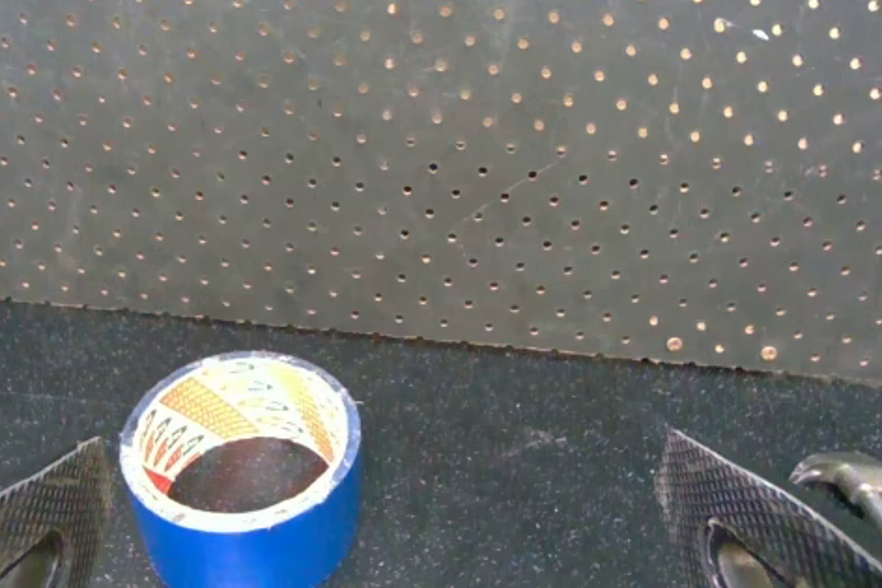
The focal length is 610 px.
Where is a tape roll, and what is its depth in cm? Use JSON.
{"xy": [241, 398], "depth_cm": 27.9}
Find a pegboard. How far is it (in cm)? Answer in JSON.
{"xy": [565, 133], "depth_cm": 30.3}
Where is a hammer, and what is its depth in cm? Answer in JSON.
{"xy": [867, 482], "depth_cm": 26.1}
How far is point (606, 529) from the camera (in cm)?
25.5
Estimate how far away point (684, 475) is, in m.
0.092
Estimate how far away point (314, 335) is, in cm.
36.3
